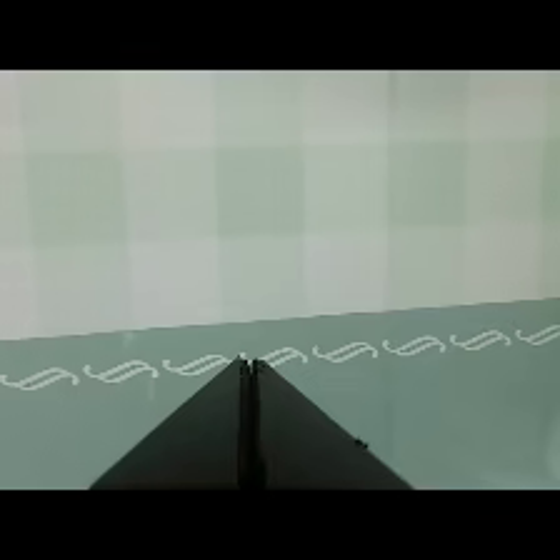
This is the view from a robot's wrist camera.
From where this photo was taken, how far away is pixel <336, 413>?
about 0.287 meters
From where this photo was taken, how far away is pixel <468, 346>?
about 0.293 meters
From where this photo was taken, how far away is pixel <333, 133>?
about 0.266 meters
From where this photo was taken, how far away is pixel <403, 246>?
about 0.280 meters
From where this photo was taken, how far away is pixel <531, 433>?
about 0.306 meters
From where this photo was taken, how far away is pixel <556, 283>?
about 0.295 meters
